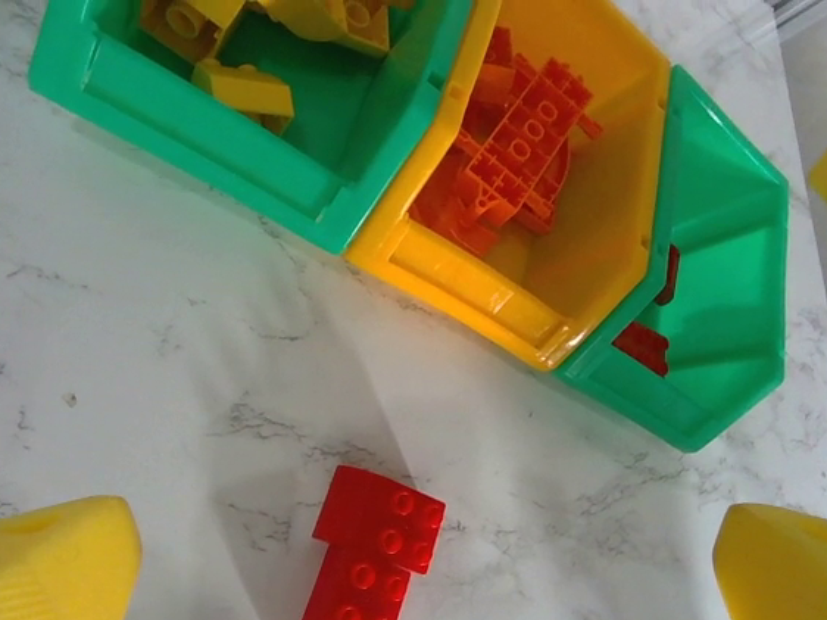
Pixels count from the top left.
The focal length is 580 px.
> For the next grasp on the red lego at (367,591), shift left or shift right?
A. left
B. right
A.
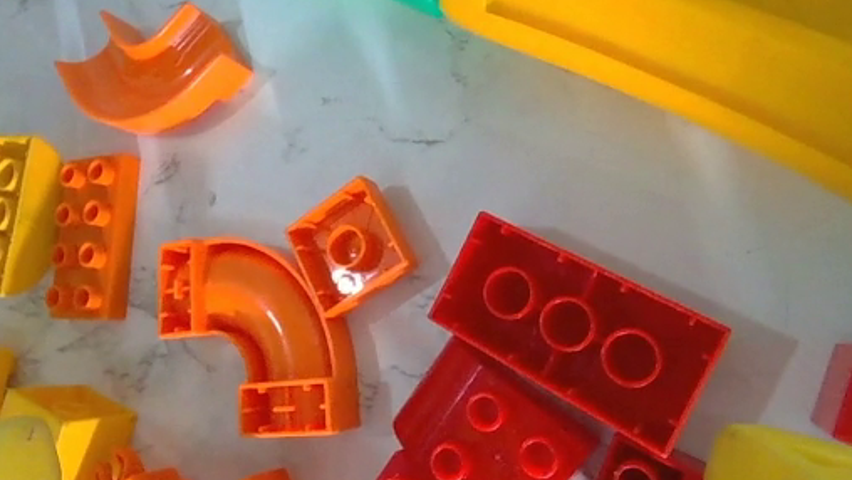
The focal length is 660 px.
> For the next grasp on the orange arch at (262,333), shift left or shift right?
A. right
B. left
B.
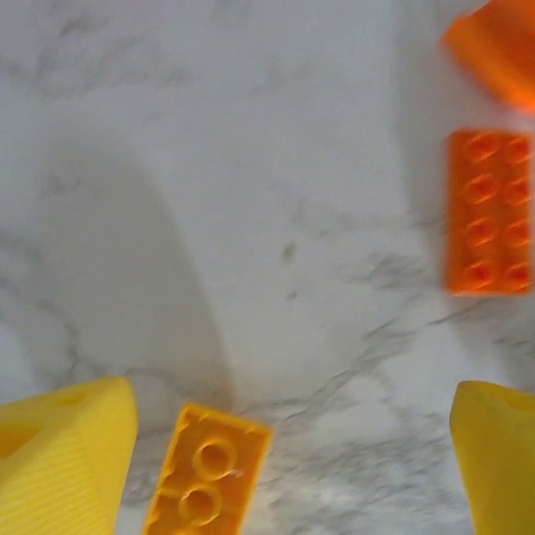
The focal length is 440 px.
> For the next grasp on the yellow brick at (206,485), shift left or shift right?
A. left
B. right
A.
